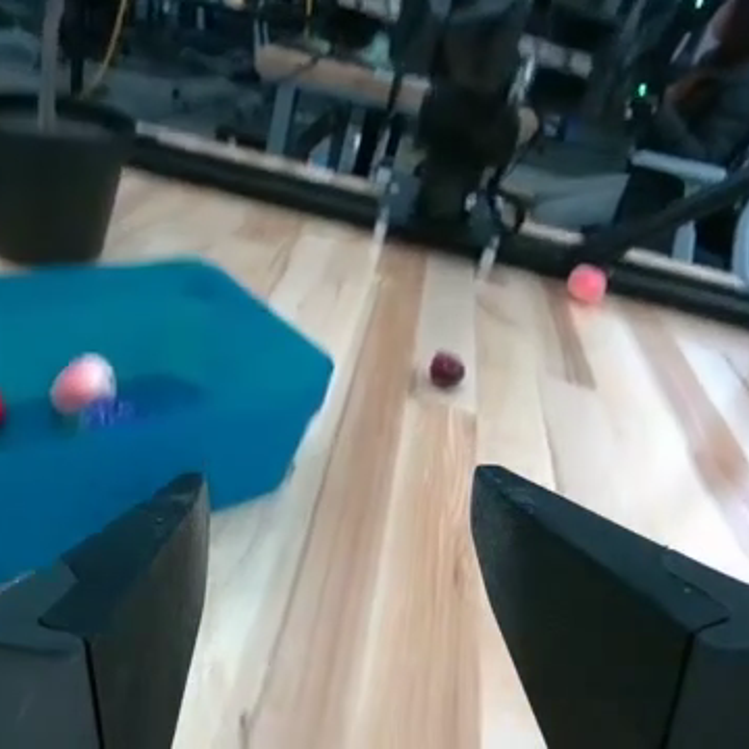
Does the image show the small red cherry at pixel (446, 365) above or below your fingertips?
In the image, the small red cherry at pixel (446, 365) is above the fingertips.
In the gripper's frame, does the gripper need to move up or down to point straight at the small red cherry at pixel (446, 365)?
You'd move down.
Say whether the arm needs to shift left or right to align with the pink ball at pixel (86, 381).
Hmm, left.
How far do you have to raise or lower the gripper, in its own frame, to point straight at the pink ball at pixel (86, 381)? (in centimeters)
It's 5.5 centimetres down.
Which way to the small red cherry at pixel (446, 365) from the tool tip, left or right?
right
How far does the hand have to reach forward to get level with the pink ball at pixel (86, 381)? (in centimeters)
Roughly 20.7 centimetres.
